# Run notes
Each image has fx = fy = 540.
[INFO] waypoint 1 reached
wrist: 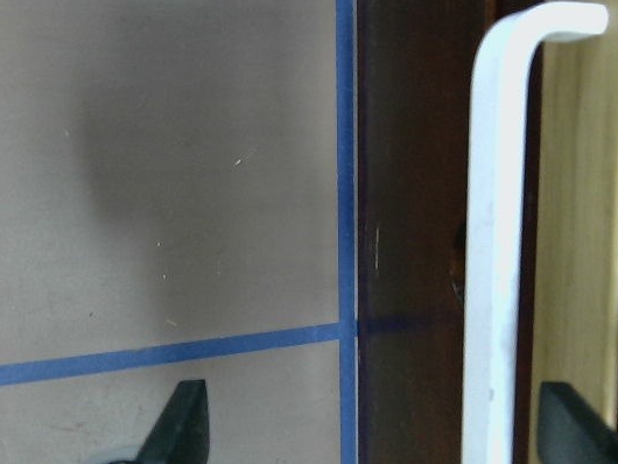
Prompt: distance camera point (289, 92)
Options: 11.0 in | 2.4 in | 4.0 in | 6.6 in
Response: 11.0 in

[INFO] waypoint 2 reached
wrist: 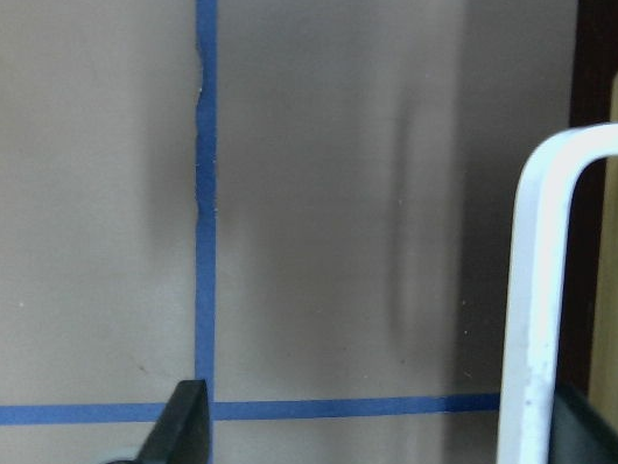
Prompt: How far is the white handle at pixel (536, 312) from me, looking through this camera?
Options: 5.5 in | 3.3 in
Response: 5.5 in

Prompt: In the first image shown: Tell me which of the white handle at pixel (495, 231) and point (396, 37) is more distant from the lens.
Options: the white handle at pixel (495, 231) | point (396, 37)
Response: point (396, 37)

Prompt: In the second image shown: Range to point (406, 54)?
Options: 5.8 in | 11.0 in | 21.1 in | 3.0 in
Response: 11.0 in

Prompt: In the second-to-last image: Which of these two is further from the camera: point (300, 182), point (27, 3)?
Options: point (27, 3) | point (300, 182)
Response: point (300, 182)

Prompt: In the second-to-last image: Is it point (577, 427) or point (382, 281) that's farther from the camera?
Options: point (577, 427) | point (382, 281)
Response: point (382, 281)

